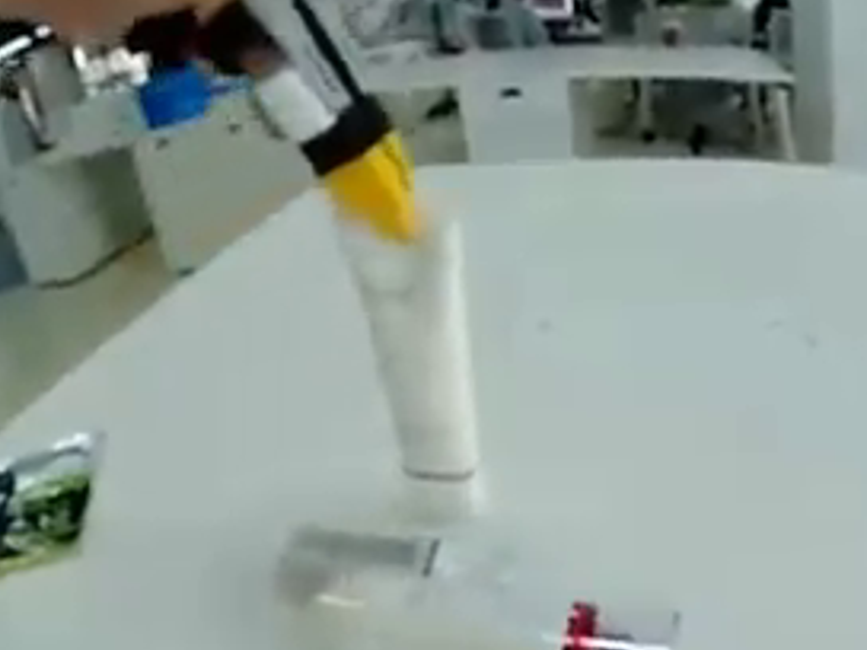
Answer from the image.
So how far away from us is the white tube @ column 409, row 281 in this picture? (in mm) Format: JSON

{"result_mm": 301}

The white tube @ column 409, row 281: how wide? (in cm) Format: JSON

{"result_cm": 4.5}

